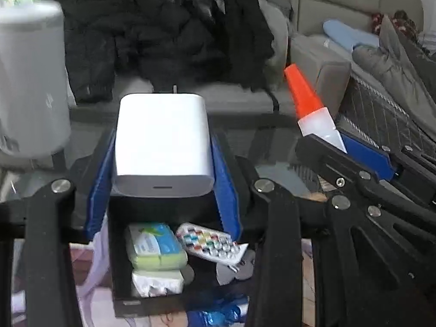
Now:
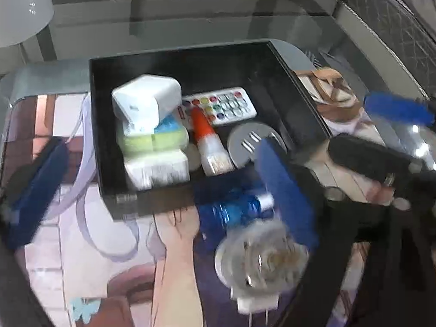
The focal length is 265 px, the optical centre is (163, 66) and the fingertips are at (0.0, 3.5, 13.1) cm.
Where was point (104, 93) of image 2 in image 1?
[120, 220]
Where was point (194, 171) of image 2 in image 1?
[188, 284]
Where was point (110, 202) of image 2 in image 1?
[117, 303]
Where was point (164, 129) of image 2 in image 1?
[169, 252]
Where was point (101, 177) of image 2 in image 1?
[114, 284]
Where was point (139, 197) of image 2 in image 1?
[141, 302]
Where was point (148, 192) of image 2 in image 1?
[147, 298]
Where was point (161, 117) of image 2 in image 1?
[168, 243]
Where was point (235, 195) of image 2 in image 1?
[220, 305]
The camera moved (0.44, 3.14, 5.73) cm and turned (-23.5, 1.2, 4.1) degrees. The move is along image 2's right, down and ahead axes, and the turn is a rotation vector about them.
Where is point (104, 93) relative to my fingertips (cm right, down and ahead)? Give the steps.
Same point in image 1: (120, 220)
Lens distortion: too large to triangulate
Estimated depth ≈ 21.6 cm
Right of the camera = (x − centre x) × depth / focal length = (104 − 163) × 21.6 / 265 = -4.8 cm
Down from the camera = (y − centre y) × depth / focal length = (93 − 66) × 21.6 / 265 = 2.2 cm
Offset = (right, down, depth) − fingertips = (-4.8, 2.2, 21.6) − (0.0, 3.5, 13.1) = (-4.8, -1.3, 8.5) cm
Would closing now pinch that exact spot? no
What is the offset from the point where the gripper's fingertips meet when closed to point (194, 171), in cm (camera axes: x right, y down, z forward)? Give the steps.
Same point in image 1: (188, 284)
Lens distortion: too large to triangulate
Estimated depth ≈ 21.1 cm
Right of the camera ≈ 2.7 cm
Down from the camera ≈ 8.9 cm
Offset = (right, down, depth) − fingertips = (2.7, 8.9, 21.1) − (0.0, 3.5, 13.1) = (2.7, 5.4, 8.0) cm
Would closing now pinch that exact spot? no
